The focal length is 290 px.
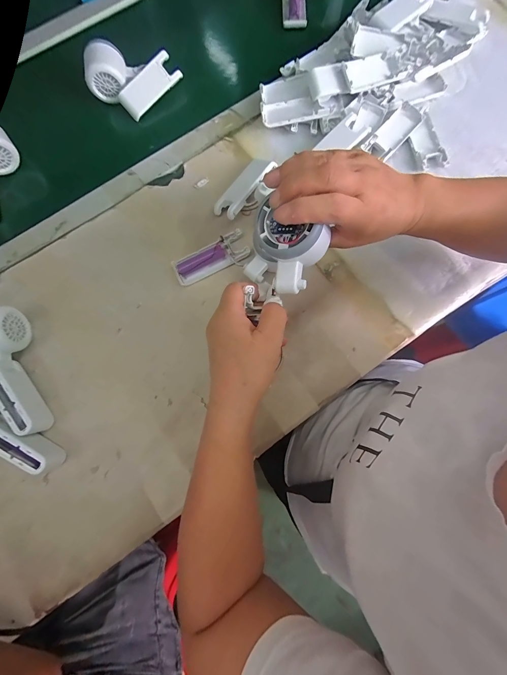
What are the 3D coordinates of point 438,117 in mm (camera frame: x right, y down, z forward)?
(280, -332, 437)

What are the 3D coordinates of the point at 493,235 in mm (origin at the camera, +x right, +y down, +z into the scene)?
(240, -103, 290)

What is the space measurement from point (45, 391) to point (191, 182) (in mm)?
354

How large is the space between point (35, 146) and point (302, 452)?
0.632 metres

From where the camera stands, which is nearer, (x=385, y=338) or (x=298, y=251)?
(x=298, y=251)

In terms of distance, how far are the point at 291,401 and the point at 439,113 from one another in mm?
489

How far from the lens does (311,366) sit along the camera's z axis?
14.85 inches

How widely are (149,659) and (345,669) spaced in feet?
1.556

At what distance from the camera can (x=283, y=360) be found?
0.378 meters

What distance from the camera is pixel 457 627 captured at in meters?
0.142

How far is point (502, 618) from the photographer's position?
13.2 centimetres

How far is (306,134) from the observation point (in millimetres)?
435

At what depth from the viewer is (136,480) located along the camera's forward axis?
0.351 metres

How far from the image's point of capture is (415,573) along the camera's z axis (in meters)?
0.168

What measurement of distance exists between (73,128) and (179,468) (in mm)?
552

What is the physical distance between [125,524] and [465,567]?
0.339 m

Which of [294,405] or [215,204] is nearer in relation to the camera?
[294,405]

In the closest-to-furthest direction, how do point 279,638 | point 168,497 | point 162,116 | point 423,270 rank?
point 279,638 < point 168,497 < point 423,270 < point 162,116

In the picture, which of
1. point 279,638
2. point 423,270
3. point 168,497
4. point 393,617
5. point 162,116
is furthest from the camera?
point 162,116

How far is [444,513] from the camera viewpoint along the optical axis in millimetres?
177

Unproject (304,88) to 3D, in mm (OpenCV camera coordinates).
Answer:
(73, -359, 418)

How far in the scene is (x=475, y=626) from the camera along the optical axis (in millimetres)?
138

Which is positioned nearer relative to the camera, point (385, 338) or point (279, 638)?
point (279, 638)
